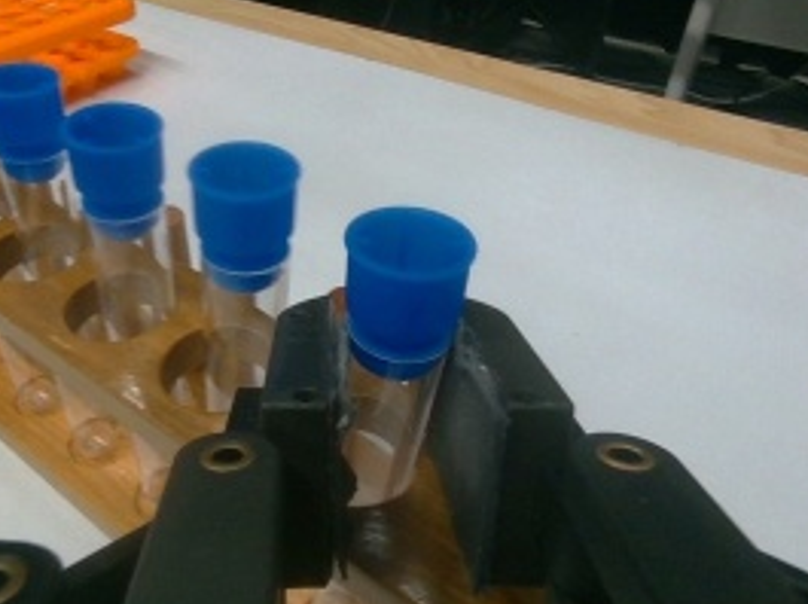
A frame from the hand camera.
Q: If the camera were pointing due south, would the blue cap @ [410, 248] be east or west of the blue-capped tube @ [245, 175]?
1) west 2) east
A: 1
Q: Which of the image's two halves, left or right, should you print if you want the blue-capped tube @ [245, 175] in the print?
1) right 2) left
A: 2
